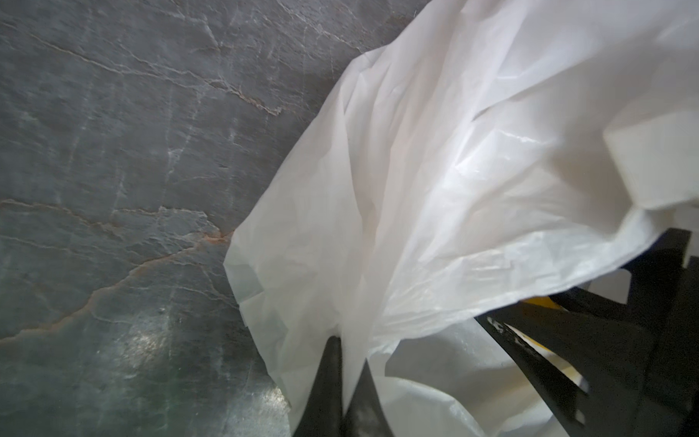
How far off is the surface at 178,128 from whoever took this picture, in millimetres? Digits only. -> 116
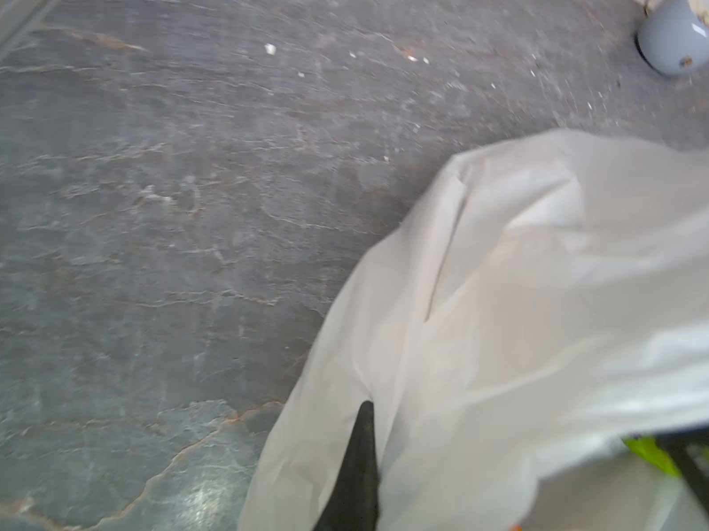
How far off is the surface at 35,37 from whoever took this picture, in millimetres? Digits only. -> 230
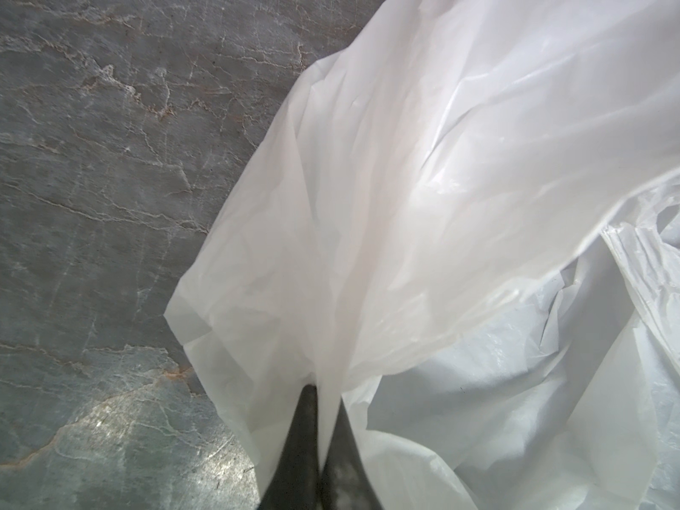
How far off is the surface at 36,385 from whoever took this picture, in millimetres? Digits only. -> 117
